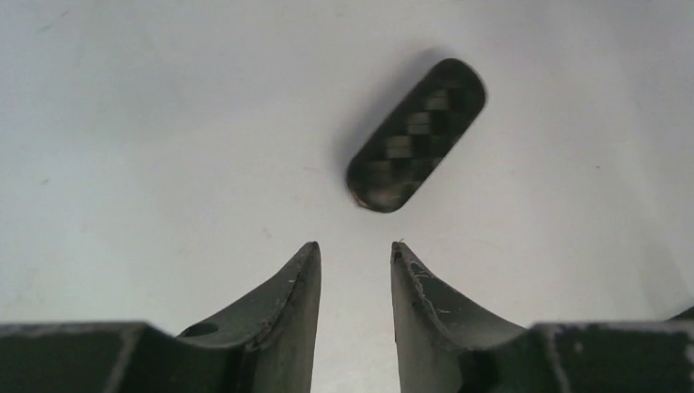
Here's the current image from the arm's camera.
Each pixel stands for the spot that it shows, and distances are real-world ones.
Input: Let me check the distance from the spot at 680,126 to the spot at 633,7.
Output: 5.8 in.
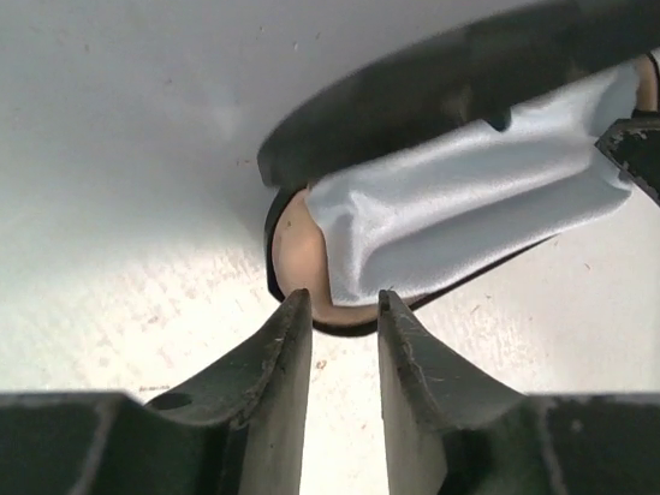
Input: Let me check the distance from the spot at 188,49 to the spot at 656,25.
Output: 4.2 in.
